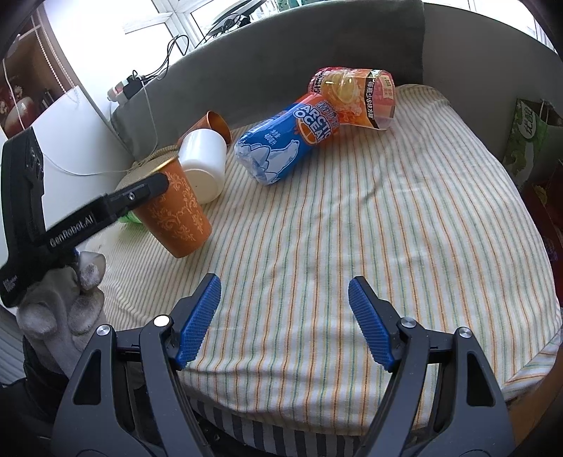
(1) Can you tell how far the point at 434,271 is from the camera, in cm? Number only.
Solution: 12.7
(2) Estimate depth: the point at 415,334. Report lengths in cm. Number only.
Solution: 6.1
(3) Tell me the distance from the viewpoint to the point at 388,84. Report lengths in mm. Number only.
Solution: 196
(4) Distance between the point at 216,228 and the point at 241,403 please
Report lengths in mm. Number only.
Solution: 183
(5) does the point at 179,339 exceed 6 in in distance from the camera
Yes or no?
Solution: No.
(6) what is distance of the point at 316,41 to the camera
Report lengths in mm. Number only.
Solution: 285
